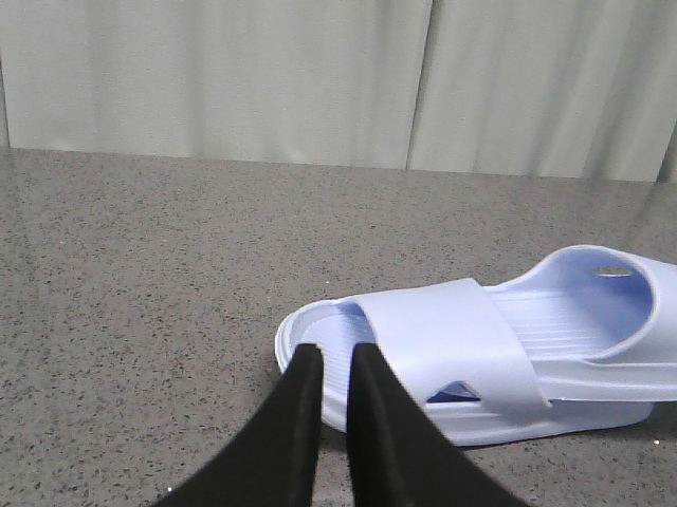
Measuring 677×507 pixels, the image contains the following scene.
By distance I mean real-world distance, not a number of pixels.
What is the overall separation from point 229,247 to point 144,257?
6.6cm

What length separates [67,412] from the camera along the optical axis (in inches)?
10.49

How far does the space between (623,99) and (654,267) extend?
0.517 metres

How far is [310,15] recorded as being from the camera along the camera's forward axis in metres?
0.550

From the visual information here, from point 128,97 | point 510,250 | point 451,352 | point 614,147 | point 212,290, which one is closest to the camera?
point 451,352

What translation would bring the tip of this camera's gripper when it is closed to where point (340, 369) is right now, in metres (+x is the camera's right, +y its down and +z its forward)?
(0.001, 0.040, 0.163)

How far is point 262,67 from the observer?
1.862 feet

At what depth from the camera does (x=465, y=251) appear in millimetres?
490

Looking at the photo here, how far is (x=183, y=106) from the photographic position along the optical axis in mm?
566

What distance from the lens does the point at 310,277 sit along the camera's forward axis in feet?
1.344

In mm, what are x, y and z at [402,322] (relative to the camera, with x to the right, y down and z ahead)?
(35, 50, 290)

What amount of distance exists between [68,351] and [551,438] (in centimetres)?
28.2

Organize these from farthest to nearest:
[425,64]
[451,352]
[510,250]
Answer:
[425,64], [510,250], [451,352]

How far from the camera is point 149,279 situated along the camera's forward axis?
377mm

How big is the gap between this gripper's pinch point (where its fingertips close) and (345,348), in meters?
0.178

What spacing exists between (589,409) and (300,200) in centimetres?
33.0

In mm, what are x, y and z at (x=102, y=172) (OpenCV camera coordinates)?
(-235, -60, 520)

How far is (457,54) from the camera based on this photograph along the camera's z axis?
23.68 inches

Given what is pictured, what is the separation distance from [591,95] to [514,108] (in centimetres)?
11.2

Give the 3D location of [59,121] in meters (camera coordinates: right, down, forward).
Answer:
(-0.286, -0.113, 0.538)

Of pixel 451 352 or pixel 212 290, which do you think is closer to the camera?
pixel 451 352

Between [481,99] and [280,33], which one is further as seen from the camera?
[481,99]

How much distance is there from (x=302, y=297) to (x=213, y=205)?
6.35 inches

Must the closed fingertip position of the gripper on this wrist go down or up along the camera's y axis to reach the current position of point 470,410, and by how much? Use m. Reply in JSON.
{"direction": "down", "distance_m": 0.059}

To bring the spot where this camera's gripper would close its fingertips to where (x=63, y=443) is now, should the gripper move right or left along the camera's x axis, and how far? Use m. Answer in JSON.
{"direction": "left", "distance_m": 0.130}

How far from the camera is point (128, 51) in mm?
525

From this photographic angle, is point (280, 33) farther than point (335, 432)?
Yes
